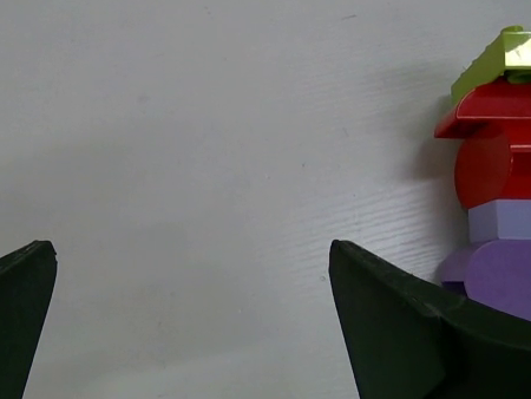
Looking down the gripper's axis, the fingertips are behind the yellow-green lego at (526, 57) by 10 centimeters.
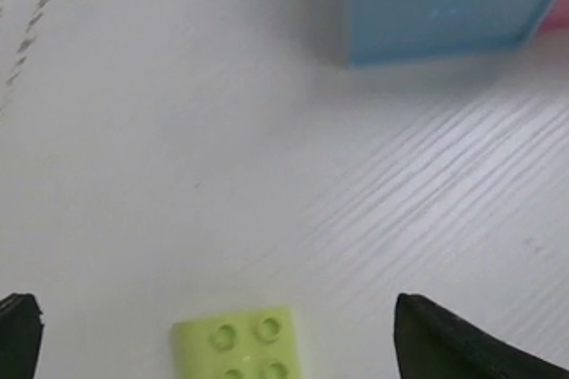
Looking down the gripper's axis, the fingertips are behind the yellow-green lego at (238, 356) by 4 centimeters.
